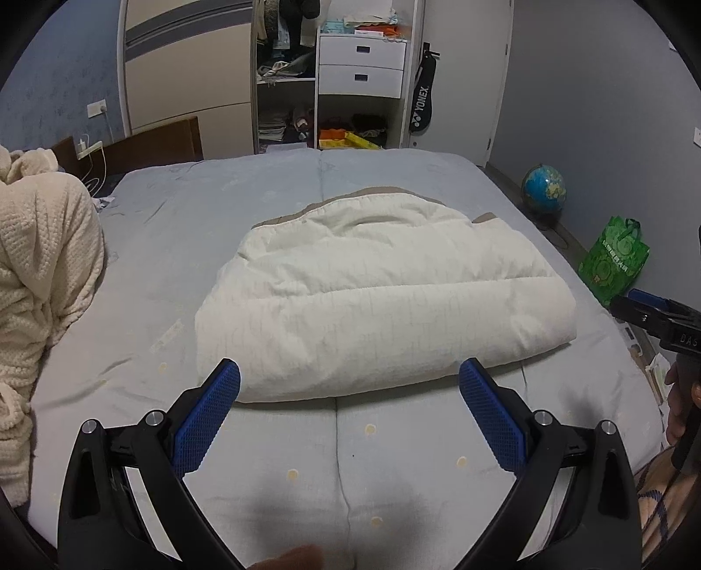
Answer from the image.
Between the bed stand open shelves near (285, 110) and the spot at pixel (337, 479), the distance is 1973 millimetres.
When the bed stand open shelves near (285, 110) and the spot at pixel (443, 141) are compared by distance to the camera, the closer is the bed stand open shelves near (285, 110).
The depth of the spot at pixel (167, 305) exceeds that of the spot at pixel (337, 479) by 151 millimetres.
